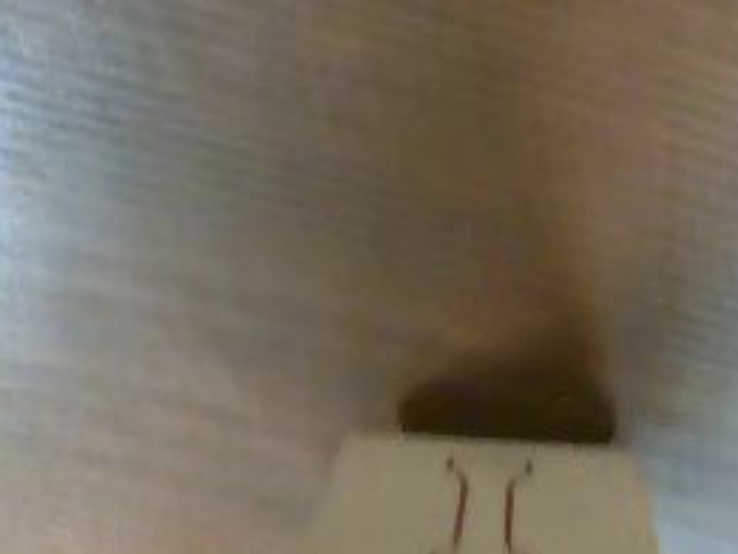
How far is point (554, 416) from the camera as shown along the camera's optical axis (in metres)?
0.10

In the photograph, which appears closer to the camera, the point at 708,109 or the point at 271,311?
the point at 708,109

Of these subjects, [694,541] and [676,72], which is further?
[694,541]

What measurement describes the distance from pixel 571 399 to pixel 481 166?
0.093 feet

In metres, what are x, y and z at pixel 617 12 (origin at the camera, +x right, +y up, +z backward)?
(0.020, 0.022, -0.073)

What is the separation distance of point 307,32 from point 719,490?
0.07 meters

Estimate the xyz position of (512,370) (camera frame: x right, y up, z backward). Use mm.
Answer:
(15, -10, -95)

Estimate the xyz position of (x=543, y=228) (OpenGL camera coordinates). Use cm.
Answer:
(1.6, 0.5, -8.5)

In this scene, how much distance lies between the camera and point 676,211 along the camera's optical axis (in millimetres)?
81

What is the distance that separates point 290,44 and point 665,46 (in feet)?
0.10

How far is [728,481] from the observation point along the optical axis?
97mm

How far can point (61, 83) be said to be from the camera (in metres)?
0.09

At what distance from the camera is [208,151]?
8.8 centimetres

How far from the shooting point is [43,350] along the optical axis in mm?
107

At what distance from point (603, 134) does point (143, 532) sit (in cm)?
7.8

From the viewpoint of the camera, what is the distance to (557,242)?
8.6cm

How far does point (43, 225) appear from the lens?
97 millimetres

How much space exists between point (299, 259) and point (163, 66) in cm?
2.2

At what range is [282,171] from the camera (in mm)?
88
